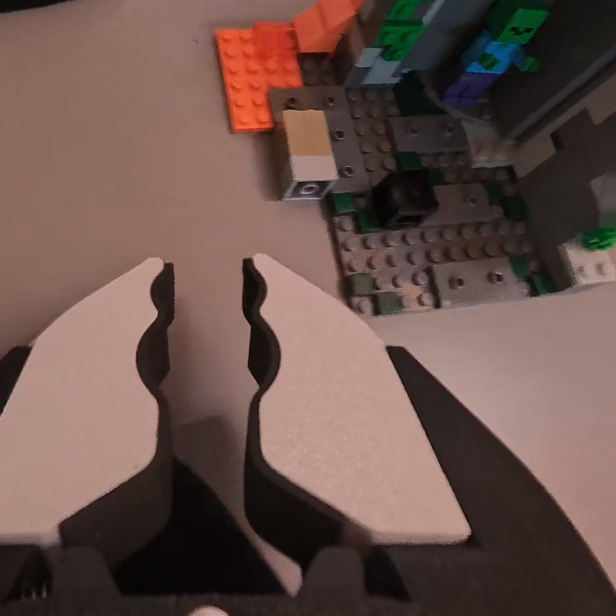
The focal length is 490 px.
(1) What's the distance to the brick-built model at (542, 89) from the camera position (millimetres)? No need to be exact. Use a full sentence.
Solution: The camera's distance to the brick-built model at (542, 89) comes out to 199mm.
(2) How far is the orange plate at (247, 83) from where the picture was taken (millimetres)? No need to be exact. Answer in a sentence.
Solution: From the viewpoint of this photo, the orange plate at (247, 83) is 196mm away.
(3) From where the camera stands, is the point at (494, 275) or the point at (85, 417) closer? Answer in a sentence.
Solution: Looking at the point at (494, 275) and the point at (85, 417), what sits nearer the lens is the point at (85, 417).
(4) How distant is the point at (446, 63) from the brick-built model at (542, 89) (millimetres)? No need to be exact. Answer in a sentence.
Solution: The brick-built model at (542, 89) and the point at (446, 63) are 39mm apart.
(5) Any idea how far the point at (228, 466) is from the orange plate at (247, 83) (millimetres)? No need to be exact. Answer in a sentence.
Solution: The vector from the point at (228, 466) to the orange plate at (247, 83) has a length of 147mm.
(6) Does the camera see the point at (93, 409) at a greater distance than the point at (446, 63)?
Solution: Nope
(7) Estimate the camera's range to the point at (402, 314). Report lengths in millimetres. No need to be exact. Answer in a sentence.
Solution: From the viewpoint of this photo, the point at (402, 314) is 194mm away.
